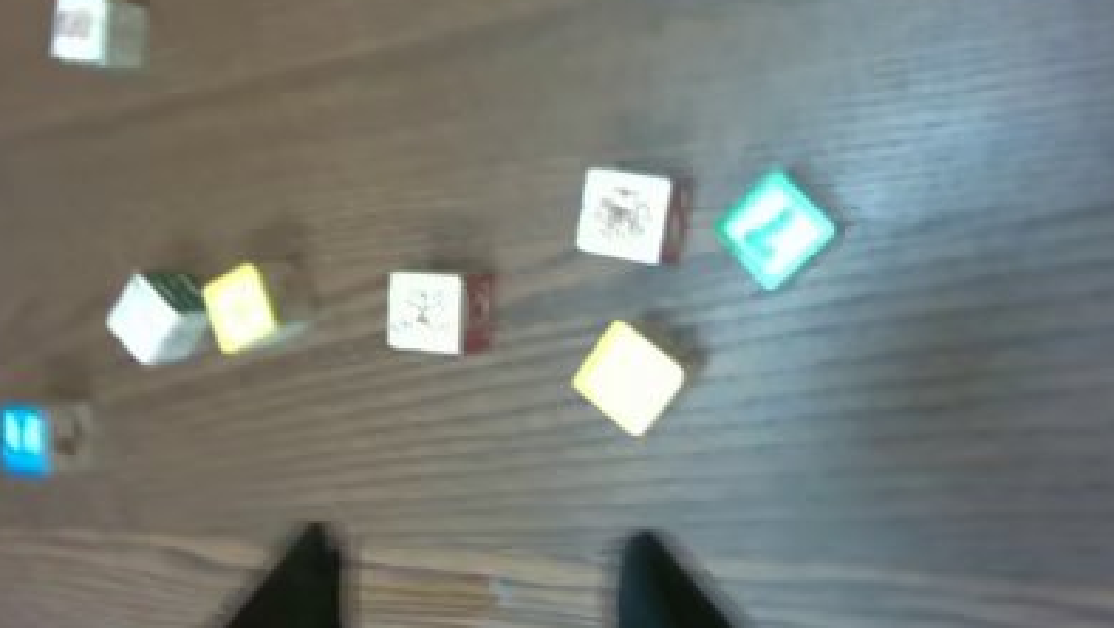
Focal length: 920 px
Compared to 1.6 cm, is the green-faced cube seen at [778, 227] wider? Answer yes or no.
Yes.
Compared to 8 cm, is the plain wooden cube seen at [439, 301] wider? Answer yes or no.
No.
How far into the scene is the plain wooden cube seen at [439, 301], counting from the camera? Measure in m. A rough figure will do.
0.35 m.
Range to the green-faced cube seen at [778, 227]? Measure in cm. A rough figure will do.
30 cm.
